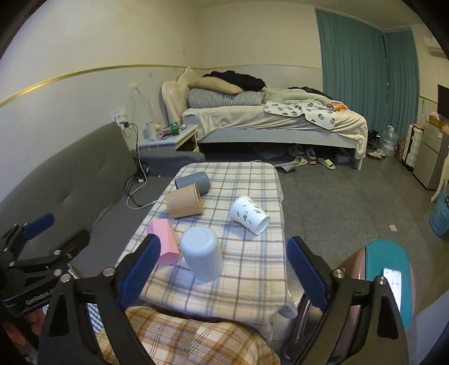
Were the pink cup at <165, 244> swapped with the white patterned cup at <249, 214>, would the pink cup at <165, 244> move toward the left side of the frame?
no
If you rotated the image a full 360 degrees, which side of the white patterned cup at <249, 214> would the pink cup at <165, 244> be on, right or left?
left
